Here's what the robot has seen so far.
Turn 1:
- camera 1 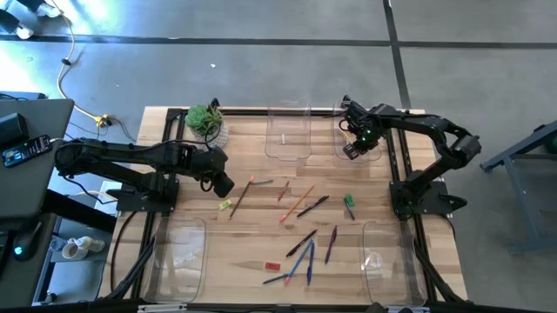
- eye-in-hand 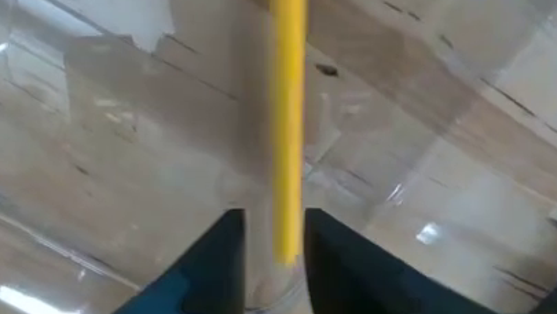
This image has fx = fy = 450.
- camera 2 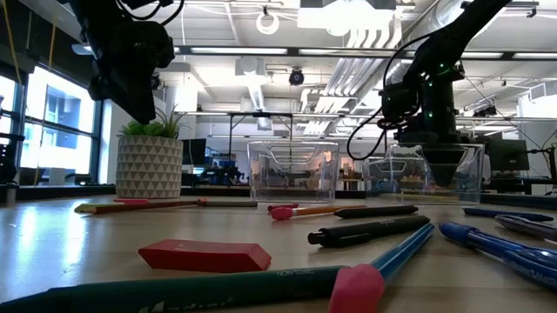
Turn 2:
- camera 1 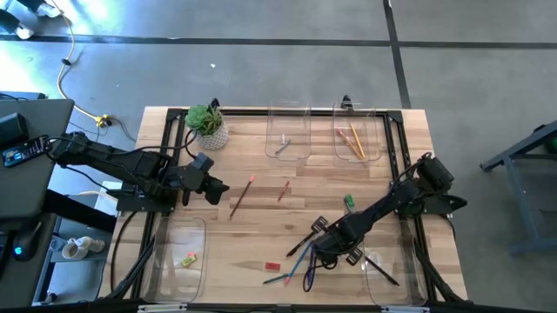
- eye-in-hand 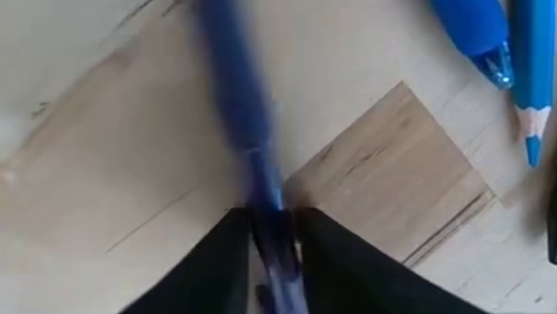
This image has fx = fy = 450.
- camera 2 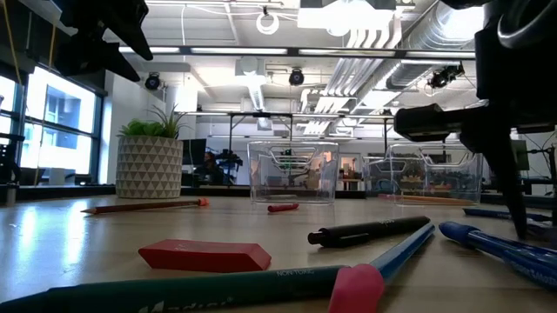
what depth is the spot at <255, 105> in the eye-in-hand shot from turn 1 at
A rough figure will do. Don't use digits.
One hundred thirty-seven millimetres
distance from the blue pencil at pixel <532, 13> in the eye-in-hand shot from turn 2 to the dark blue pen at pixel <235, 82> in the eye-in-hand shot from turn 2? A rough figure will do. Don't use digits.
Sixty-three millimetres
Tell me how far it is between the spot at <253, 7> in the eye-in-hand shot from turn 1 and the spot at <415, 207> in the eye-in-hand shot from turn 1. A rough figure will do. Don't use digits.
Eighty-six millimetres
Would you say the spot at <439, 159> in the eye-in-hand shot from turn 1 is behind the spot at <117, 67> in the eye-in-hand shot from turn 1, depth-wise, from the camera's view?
Yes
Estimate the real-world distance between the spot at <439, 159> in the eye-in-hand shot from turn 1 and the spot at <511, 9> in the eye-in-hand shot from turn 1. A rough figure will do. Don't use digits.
Forty-nine millimetres
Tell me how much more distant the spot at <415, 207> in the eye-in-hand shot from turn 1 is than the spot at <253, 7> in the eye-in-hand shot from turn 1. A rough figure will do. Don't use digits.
Thirty-two millimetres
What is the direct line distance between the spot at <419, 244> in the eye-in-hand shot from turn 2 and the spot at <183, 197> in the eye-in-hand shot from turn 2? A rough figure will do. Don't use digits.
Fifty-nine millimetres
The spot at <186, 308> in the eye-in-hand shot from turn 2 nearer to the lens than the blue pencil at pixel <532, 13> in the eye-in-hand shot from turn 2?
Yes
